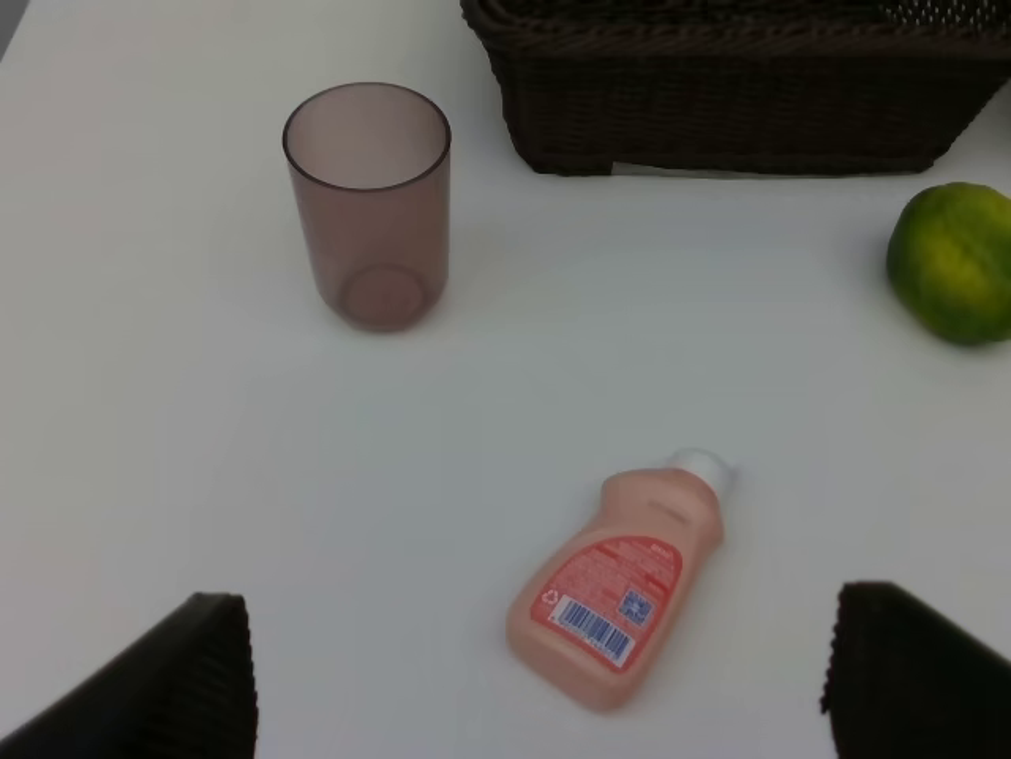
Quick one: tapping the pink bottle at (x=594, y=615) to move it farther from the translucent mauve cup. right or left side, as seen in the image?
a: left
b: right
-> a: left
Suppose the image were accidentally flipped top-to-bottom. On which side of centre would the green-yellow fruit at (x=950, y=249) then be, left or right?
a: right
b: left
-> a: right
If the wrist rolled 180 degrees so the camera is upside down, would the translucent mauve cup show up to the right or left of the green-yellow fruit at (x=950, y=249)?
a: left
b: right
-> b: right
